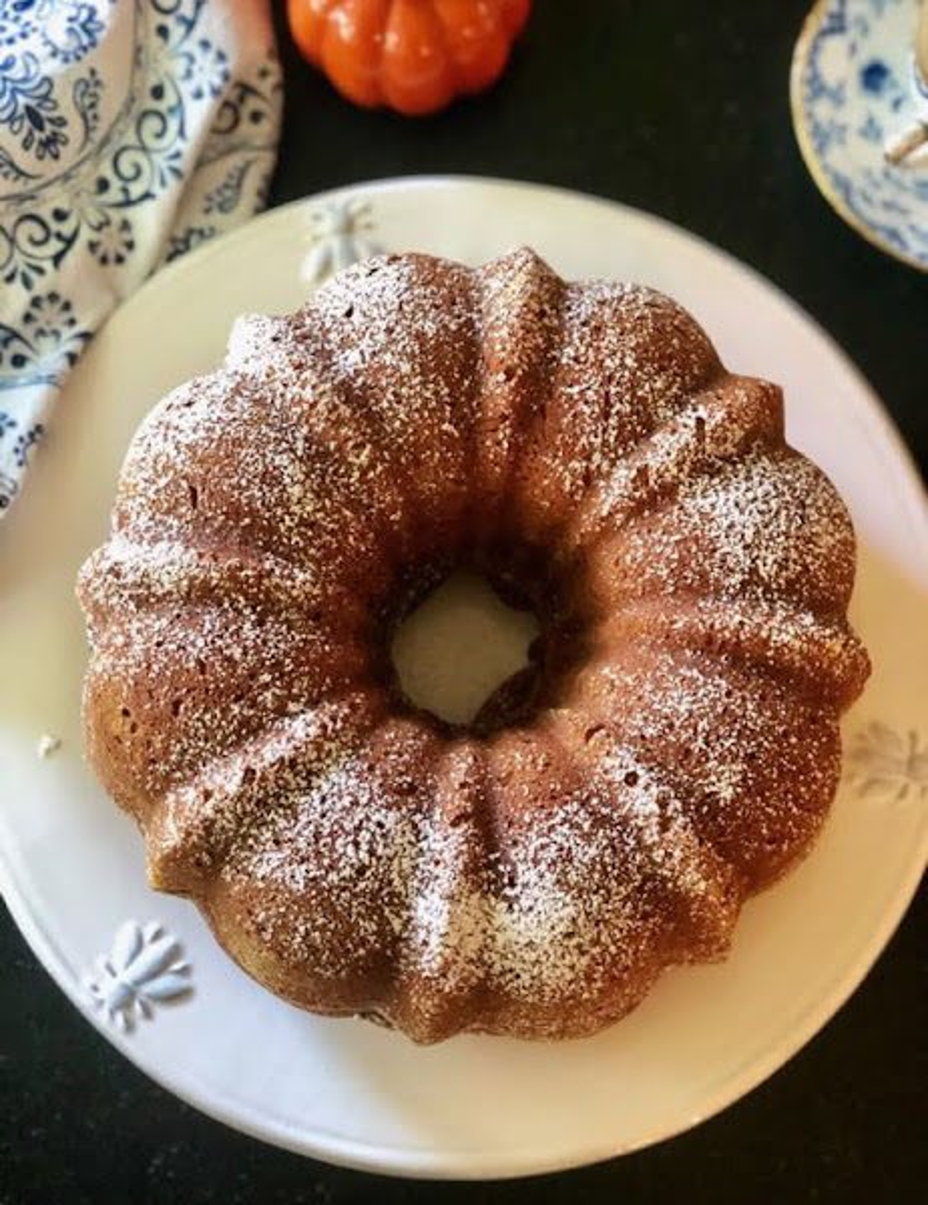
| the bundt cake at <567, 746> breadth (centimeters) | 25.0 |
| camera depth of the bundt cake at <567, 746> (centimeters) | 75.6 |
